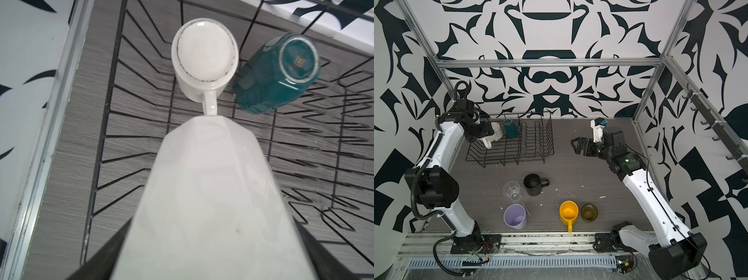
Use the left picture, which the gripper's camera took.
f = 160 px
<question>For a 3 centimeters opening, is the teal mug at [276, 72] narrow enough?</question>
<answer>no</answer>
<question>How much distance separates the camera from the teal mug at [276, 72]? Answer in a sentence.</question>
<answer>It's roughly 16.8 centimeters from the lens.</answer>
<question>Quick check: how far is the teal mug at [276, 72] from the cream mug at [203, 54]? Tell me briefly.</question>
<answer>Roughly 8.4 centimeters.</answer>
